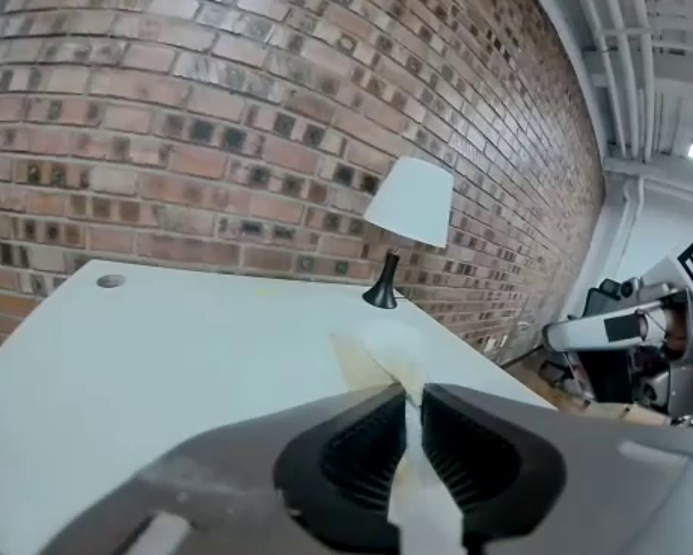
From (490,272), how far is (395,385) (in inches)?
43.30

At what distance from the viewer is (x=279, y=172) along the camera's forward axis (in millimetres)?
493

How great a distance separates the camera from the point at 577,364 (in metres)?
0.133

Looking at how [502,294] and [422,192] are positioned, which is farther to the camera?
[502,294]

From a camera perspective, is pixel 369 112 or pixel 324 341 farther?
pixel 369 112

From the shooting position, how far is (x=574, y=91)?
2.362 ft

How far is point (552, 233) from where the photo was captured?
1.158 m

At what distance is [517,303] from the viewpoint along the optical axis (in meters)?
1.263

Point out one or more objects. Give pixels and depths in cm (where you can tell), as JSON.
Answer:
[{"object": "lamp", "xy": [407, 201], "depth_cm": 45.1}, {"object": "tissue", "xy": [422, 512]}, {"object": "brick wall", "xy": [220, 104], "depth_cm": 39.1}, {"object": "table", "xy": [145, 361]}]

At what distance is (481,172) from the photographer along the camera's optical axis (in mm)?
706

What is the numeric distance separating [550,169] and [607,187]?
225.8 centimetres

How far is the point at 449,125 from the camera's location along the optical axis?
0.583 m

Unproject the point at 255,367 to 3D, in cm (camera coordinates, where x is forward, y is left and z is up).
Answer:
(29.6, 12.4, -11.7)

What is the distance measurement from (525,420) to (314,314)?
0.428 m

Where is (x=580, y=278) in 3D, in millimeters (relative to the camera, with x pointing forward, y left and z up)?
(1970, -2983, -32)

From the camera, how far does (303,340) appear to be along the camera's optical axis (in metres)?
0.378

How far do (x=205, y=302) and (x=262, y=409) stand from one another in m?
0.248

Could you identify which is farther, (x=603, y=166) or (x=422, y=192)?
(x=603, y=166)
